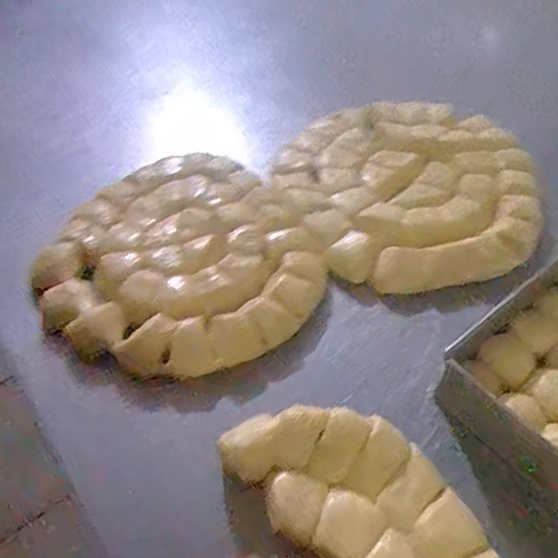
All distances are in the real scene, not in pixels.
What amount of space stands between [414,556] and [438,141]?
18.60 inches

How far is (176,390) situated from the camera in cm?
46.9

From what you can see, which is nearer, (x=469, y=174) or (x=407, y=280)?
(x=407, y=280)

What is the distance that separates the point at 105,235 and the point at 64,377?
164mm

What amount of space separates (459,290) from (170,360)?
0.28 metres

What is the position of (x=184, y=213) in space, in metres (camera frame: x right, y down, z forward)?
(-0.102, -0.072, 0.584)

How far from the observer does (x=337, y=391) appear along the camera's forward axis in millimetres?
466

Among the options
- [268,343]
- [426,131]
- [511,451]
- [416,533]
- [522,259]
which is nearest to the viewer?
[416,533]

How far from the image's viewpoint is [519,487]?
0.40 meters

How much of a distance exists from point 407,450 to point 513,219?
284 millimetres

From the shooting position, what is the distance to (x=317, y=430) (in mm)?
401

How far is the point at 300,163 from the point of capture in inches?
25.33

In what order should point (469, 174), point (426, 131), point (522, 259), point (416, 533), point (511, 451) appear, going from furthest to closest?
1. point (426, 131)
2. point (469, 174)
3. point (522, 259)
4. point (511, 451)
5. point (416, 533)

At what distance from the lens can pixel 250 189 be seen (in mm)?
610

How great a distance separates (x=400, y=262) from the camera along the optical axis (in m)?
0.54

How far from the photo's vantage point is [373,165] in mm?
634

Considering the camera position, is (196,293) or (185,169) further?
(185,169)

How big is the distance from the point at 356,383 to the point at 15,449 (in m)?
0.29

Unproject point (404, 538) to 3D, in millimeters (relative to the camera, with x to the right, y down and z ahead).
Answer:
(85, 176, 365)

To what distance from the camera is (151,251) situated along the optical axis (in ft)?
1.76

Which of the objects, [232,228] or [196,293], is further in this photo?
[232,228]

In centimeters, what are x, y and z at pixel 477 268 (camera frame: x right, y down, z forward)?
(19.8, -1.1, 53.6)

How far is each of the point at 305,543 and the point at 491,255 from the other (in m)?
0.33
